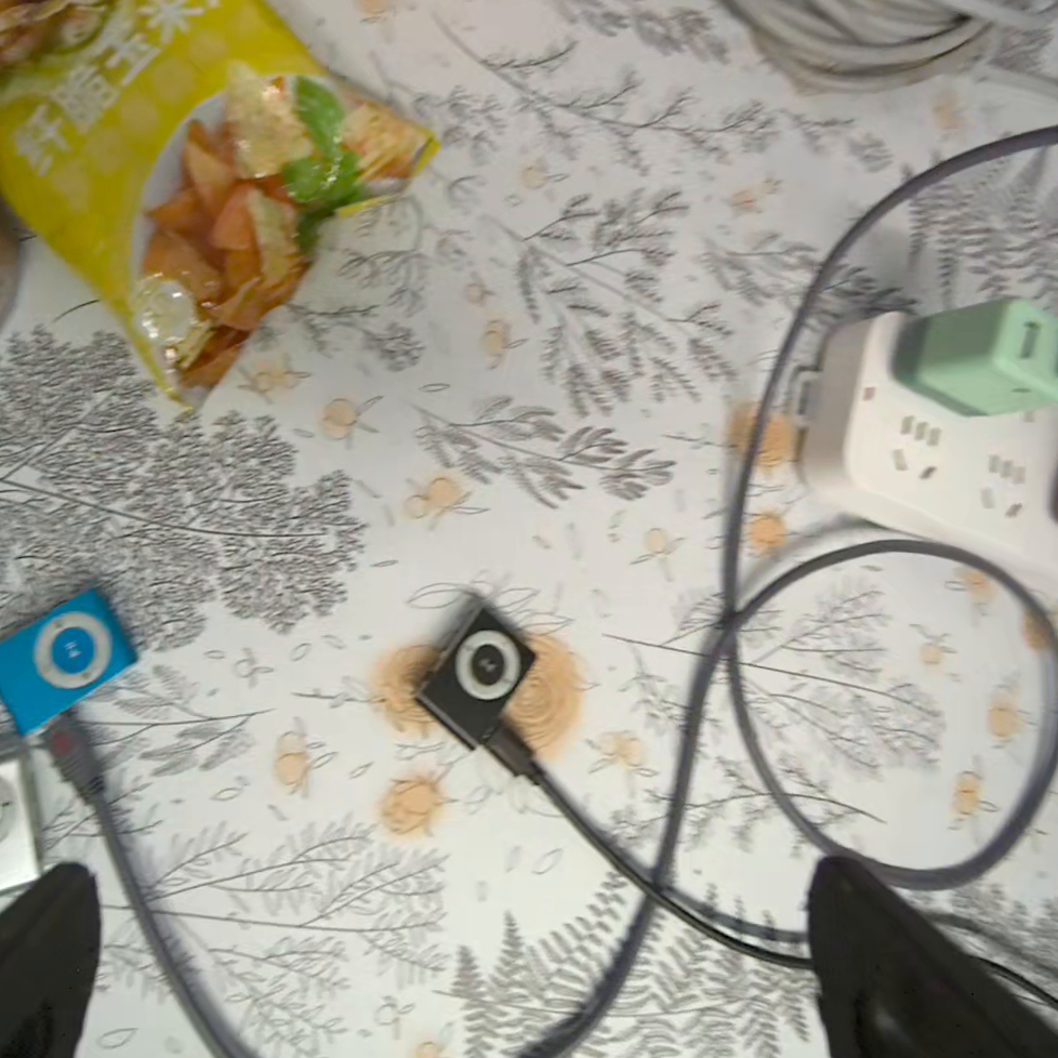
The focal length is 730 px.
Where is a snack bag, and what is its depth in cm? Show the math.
Pixel: (141, 106)
Edge pixels: (46, 239), (280, 21)
Span in pixels = √((280 − 46)² + (239 − 21)²) = 320 px
Physical span ≈ 10.1 cm
Depth = focal length × physical span / span in pixels = 730 × 10.1 / 320 = 23.0 cm
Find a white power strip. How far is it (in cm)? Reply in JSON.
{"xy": [926, 471], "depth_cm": 29.0}
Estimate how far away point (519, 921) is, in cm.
26.7
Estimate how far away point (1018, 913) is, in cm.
30.7
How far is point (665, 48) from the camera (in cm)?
32.2
